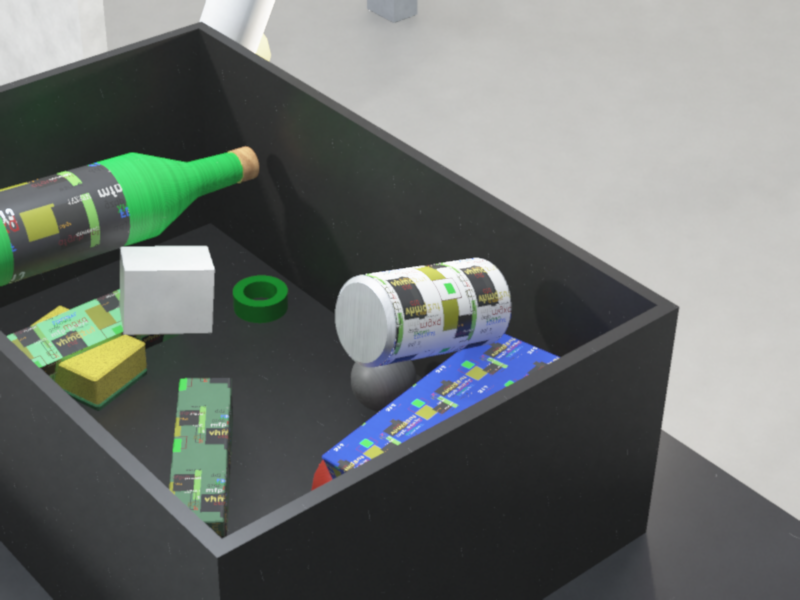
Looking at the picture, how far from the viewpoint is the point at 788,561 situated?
1.228 meters

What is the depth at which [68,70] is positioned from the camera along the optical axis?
140.8 cm

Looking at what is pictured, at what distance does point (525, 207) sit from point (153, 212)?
5.327ft

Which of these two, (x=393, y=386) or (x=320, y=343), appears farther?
(x=320, y=343)

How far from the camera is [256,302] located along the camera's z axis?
1462mm

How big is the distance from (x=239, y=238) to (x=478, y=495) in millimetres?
584

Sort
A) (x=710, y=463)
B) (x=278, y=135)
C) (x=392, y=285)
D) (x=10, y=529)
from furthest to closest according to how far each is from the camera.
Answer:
(x=278, y=135) → (x=710, y=463) → (x=10, y=529) → (x=392, y=285)

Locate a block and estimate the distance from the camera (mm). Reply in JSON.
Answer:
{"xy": [166, 290], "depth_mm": 1344}

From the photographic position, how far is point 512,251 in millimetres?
1235

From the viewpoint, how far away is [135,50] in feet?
4.746

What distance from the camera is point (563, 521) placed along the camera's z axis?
115.7 cm

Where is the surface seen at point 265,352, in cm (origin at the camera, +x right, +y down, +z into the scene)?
(-12.2, 4.8, 143.1)

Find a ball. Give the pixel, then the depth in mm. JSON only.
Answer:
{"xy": [382, 383], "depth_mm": 1328}

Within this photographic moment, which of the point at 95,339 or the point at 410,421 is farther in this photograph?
the point at 95,339

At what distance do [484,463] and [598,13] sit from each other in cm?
270.2

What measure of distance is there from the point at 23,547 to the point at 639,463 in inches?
18.49

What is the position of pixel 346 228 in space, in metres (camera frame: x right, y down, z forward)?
(-0.048, -0.064, 1.411)

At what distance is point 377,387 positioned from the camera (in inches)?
52.32

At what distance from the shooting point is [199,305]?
135.7 cm
